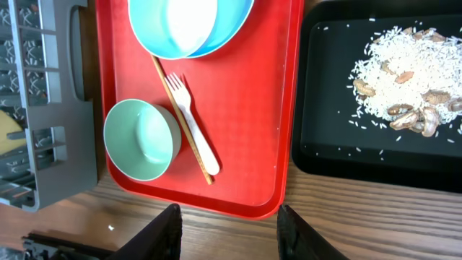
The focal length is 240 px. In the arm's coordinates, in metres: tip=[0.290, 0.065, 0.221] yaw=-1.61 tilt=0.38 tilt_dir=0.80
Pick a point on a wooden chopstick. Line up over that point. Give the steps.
Wooden chopstick: pixel (182, 120)
Spot straight below the gripper: (278, 126)
Error right in the image ~ -0.139 m
Error up in the image ~ 0.003 m
Image right, in the arm's axes = (cos(yaw), sin(yaw)) = (cos(-1.61), sin(-1.61)) = (-0.039, -0.999)
Image up, in the arm's axes = (-sin(yaw), cos(yaw)) = (0.999, -0.039)
Move = error right * image right + error up * image up = -0.139 * (-0.039, -0.999) + 0.003 * (0.999, -0.039) = (0.008, 0.139) m
New position = tip + move = (0.290, 0.065) + (0.008, 0.139) = (0.298, 0.204) m
Distance to move = sqrt(0.008**2 + 0.139**2) = 0.139 m
Lined up to begin with (within 0.02 m)? 0.139 >= 0.02, so no
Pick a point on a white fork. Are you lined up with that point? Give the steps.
White fork: pixel (180, 93)
Spot straight below the gripper: (278, 126)
Error right in the image ~ -0.141 m
Error up in the image ~ 0.042 m
Image right, in the arm's axes = (cos(yaw), sin(yaw)) = (cos(-1.61), sin(-1.61)) = (-0.039, -0.999)
Image up, in the arm's axes = (-sin(yaw), cos(yaw)) = (0.999, -0.039)
Move = error right * image right + error up * image up = -0.141 * (-0.039, -0.999) + 0.042 * (0.999, -0.039) = (0.047, 0.139) m
New position = tip + move = (0.290, 0.065) + (0.047, 0.139) = (0.337, 0.204) m
Distance to move = sqrt(0.047**2 + 0.139**2) = 0.147 m
Lined up (within 0.02 m)? 0.147 >= 0.02, so no
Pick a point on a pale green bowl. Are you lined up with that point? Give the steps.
Pale green bowl: pixel (141, 133)
Spot straight below the gripper: (278, 126)
Error right in the image ~ -0.217 m
Error up in the image ~ -0.026 m
Image right, in the arm's axes = (cos(yaw), sin(yaw)) = (cos(-1.61), sin(-1.61)) = (-0.039, -0.999)
Image up, in the arm's axes = (-sin(yaw), cos(yaw)) = (0.999, -0.039)
Move = error right * image right + error up * image up = -0.217 * (-0.039, -0.999) + (-0.026) * (0.999, -0.039) = (-0.018, 0.218) m
New position = tip + move = (0.290, 0.065) + (-0.018, 0.218) = (0.272, 0.283) m
Distance to move = sqrt((-0.018)**2 + 0.218**2) = 0.219 m
Lined up (within 0.02 m)? 0.219 >= 0.02, so no
